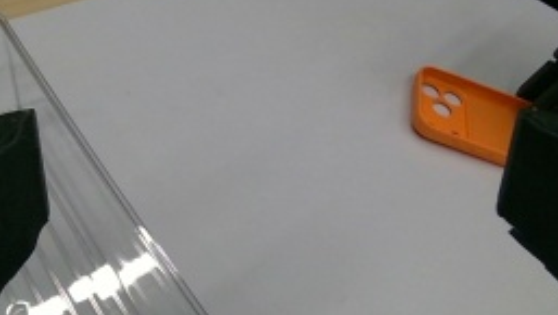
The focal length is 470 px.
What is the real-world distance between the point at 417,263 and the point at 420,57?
0.208 meters

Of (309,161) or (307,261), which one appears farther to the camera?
(309,161)

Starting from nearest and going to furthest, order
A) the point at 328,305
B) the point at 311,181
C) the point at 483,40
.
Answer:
the point at 328,305 → the point at 311,181 → the point at 483,40

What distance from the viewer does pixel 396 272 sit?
281 millimetres

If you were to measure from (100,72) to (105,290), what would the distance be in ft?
0.521

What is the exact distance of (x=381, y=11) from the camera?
1.505 ft

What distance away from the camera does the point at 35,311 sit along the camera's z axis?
0.215 m

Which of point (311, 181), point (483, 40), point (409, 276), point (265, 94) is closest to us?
point (409, 276)

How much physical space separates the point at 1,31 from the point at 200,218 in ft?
0.485

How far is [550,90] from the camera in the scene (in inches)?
14.66

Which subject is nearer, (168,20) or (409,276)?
(409,276)

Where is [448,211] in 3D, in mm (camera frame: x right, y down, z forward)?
(110, 35, 320)

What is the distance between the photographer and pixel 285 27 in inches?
15.94

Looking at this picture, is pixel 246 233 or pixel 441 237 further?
pixel 441 237

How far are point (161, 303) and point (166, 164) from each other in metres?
0.086

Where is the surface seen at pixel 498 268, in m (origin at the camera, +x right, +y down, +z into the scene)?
(0.132, 0.067, 0.301)

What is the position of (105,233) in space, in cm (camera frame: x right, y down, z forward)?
(-9.3, 4.1, 24.8)

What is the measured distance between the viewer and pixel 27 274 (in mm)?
223

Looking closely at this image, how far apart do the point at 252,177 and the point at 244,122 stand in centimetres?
4.6

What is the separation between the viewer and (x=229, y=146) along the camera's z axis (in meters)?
0.307

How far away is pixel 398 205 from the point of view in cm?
31.3

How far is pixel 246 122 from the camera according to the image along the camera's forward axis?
12.78 inches
